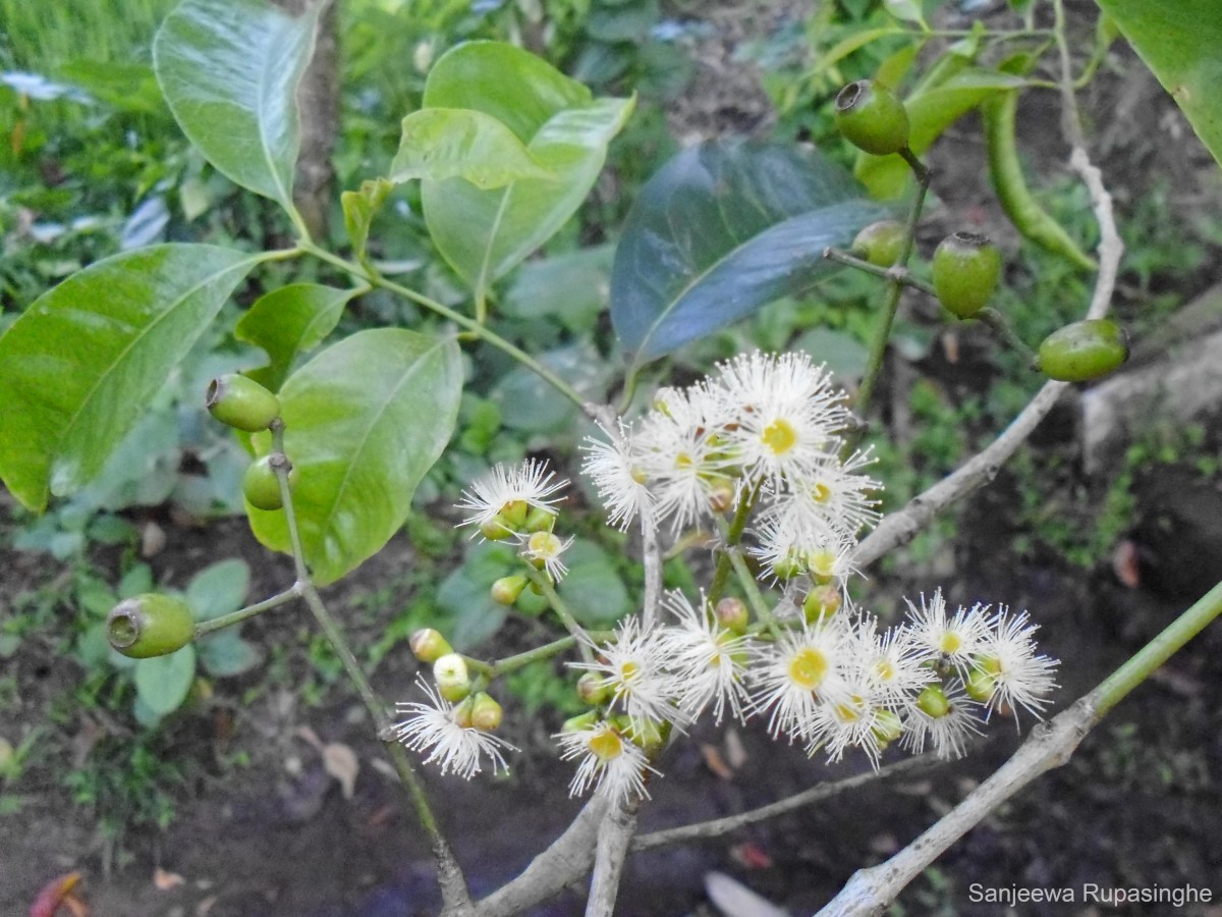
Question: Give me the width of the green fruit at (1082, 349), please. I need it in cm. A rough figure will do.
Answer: Something like 1 cm.

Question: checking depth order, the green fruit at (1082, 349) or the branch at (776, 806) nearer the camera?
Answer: Closer: the green fruit

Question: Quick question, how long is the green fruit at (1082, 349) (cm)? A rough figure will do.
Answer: 2 cm.

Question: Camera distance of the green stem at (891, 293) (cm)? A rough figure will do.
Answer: It's roughly 23 cm from the lens.

